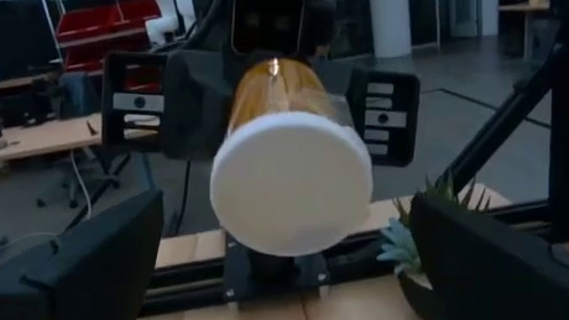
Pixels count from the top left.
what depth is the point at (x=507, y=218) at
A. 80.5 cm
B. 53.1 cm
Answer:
B
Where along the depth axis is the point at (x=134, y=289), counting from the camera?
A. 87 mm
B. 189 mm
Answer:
A
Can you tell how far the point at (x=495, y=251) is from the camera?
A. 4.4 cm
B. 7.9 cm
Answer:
B
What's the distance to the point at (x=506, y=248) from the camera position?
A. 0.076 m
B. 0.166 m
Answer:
A
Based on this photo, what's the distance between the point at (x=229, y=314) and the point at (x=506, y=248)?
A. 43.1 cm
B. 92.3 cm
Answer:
A
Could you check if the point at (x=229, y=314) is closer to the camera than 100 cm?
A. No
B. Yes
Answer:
B
